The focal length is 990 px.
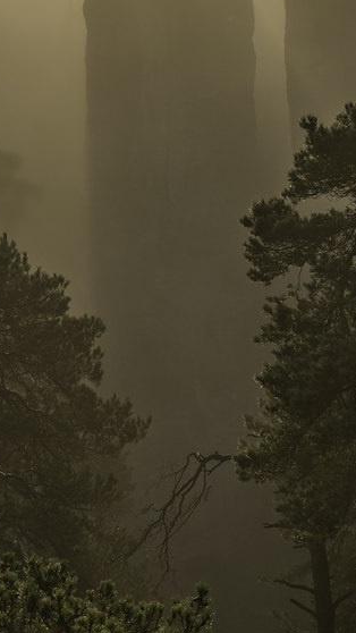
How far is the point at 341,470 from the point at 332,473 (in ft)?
0.58

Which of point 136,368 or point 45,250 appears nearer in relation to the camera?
point 136,368

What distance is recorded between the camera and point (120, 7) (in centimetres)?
7894

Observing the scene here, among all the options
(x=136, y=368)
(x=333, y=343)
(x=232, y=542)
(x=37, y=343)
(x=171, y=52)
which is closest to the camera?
(x=333, y=343)

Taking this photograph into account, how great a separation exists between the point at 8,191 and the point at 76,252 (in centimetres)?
738

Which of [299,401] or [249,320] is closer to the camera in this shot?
[299,401]

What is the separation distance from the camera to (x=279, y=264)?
53.4 feet

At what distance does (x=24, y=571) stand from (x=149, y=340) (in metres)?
58.2

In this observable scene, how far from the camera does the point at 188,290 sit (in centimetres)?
7118

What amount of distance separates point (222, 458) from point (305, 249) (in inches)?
154

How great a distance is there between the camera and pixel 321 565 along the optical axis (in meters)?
18.5

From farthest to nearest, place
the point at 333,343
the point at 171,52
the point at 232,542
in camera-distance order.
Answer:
the point at 171,52, the point at 232,542, the point at 333,343

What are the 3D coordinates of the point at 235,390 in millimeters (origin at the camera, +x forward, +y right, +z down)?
(63909, 3706, 4795)

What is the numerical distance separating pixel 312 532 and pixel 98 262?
60.7 metres

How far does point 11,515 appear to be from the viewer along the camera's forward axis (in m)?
18.7

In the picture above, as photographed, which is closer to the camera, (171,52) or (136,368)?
(136,368)

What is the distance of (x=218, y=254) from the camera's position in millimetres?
73739

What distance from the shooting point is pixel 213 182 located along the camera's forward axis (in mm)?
77047

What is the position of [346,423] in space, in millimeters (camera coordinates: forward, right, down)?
(14160, 2419, 1538)

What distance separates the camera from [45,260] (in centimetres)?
7939

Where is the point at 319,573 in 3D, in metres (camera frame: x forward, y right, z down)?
(18.58, 2.67, 4.85)

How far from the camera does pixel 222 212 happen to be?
76.2m

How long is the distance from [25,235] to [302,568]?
2287 inches
